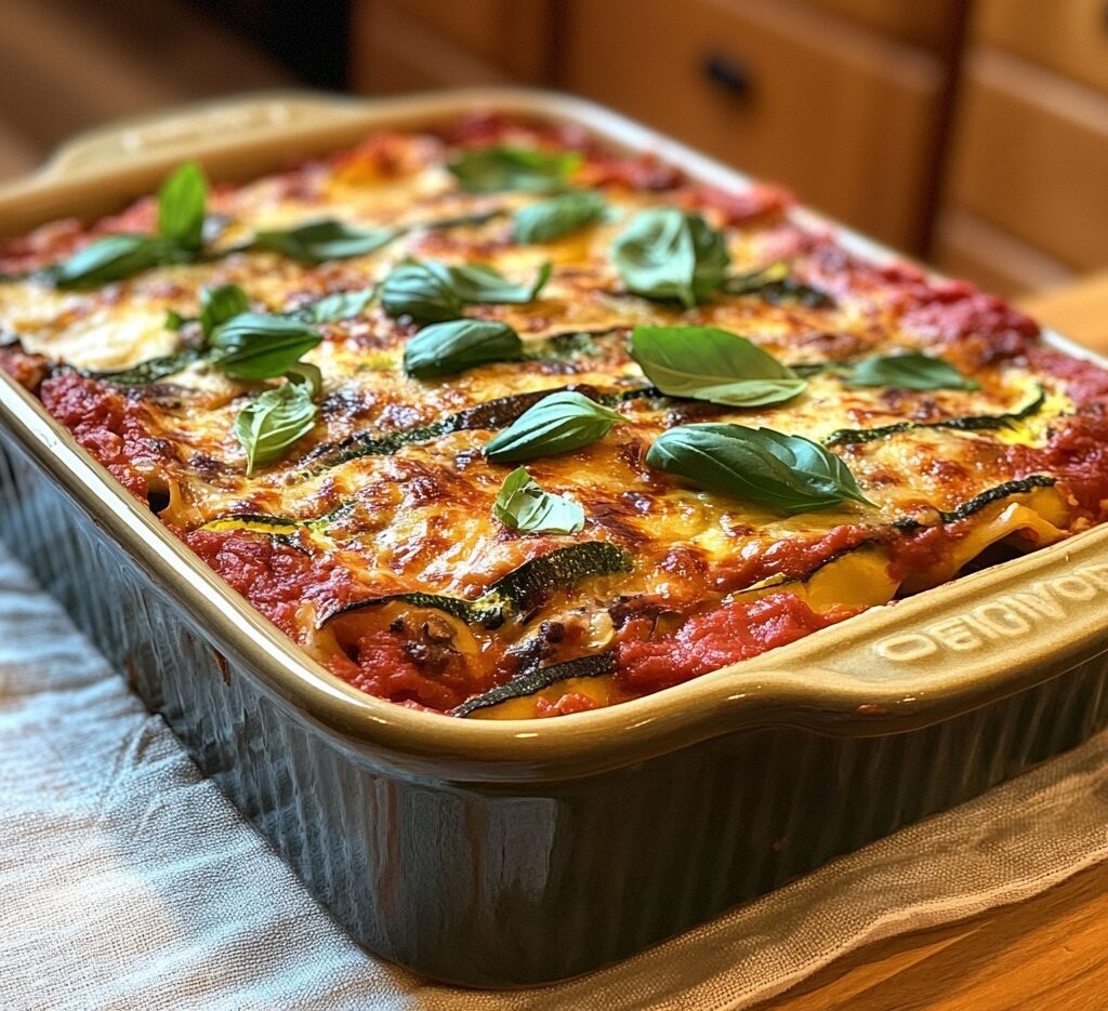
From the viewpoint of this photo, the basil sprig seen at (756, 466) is 586 millimeters away.
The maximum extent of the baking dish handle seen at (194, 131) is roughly 115 millimeters.
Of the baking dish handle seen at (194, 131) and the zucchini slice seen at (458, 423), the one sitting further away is the baking dish handle.
